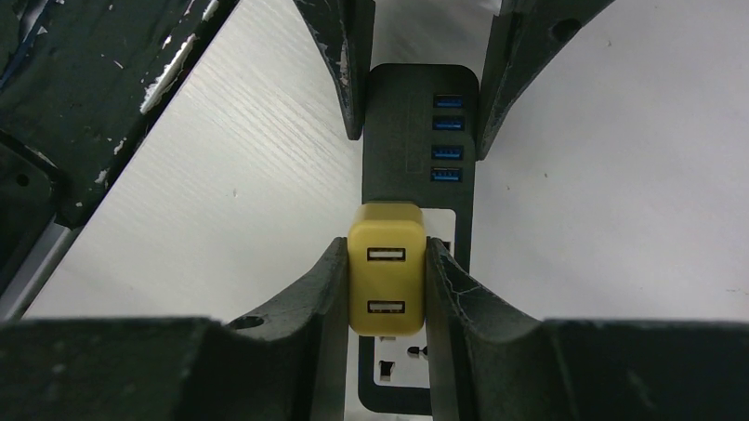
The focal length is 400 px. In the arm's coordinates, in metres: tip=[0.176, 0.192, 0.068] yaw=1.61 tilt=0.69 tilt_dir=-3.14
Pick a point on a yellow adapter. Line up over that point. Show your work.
Yellow adapter: pixel (387, 237)
Spot straight below the gripper: (387, 244)
Offset right in the picture: about -0.001 m
Offset up in the picture: about 0.008 m
Picture right, in the arm's axes = (cos(yaw), sin(yaw)) = (cos(1.61), sin(1.61)) = (-0.039, 0.999)
Picture up, in the arm's axes = (-sin(yaw), cos(yaw)) = (-0.999, -0.039)
Move = offset right * picture right + offset up * picture up = -0.001 * (-0.039, 0.999) + 0.008 * (-0.999, -0.039) = (-0.008, -0.001) m
Goal = tip + move = (0.176, 0.192) + (-0.008, -0.001) = (0.168, 0.191) m
Distance to move = sqrt((-0.008)^2 + (-0.001)^2) = 0.008 m
Lined up before the move (within 0.02 m)? 0.008 < 0.02, so yes
